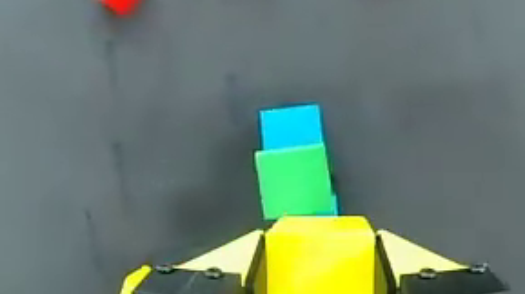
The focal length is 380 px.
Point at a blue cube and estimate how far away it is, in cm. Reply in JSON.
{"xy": [287, 127], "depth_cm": 19.3}
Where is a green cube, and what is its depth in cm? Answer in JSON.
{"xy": [291, 173], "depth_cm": 16.1}
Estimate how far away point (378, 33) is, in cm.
23.3
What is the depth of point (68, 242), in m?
0.211
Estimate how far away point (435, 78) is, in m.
0.227
